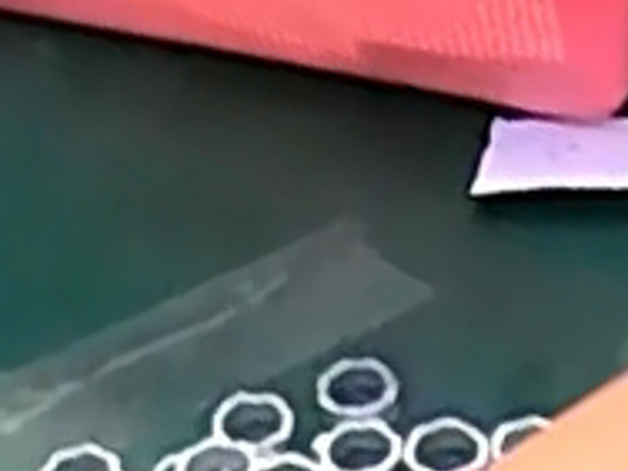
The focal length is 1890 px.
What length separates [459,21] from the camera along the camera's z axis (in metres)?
0.531

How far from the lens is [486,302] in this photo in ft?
1.649

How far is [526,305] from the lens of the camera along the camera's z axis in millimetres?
500

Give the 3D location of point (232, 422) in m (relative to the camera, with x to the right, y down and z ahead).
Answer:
(-0.020, 0.045, 0.467)

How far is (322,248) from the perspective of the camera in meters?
0.526

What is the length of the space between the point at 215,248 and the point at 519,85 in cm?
10.1

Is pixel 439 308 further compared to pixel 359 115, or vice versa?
pixel 359 115

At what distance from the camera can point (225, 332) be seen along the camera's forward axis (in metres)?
0.511

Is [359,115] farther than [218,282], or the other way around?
[359,115]

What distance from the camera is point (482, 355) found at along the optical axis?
491mm

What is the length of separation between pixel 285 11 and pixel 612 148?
10.7cm

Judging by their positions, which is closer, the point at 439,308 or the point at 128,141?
the point at 439,308

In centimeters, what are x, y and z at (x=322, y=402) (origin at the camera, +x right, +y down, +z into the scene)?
(0.2, 4.1, 46.9)

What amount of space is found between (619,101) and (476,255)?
0.244ft

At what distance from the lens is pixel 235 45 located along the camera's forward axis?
1.942 ft

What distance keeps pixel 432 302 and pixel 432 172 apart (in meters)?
0.058

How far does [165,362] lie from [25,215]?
80 millimetres

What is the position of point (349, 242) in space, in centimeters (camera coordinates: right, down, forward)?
(1.0, 0.2, 52.6)

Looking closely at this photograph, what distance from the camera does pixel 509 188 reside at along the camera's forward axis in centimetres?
52.4

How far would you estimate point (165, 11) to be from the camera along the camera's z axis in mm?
594

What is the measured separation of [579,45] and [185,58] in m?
0.142
